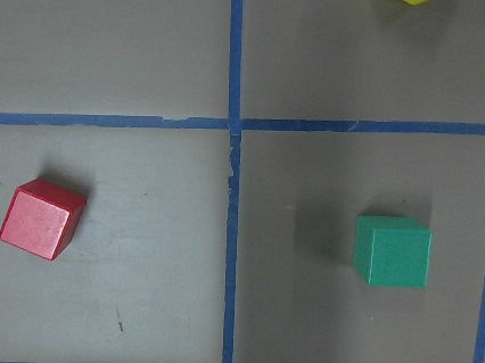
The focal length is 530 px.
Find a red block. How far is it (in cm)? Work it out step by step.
Location: (44, 211)
Edges: (29, 250), (55, 186)
Size in the image = √((55 - 29)² + (250 - 186)²) = 69 px
Physical size ≈ 6.1 cm
Depth = focal length · physical size / size in the image = 530 · 6.1 / 69 = 46.9 cm
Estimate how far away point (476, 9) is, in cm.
44.4
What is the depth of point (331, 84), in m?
0.46
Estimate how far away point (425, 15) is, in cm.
44.6
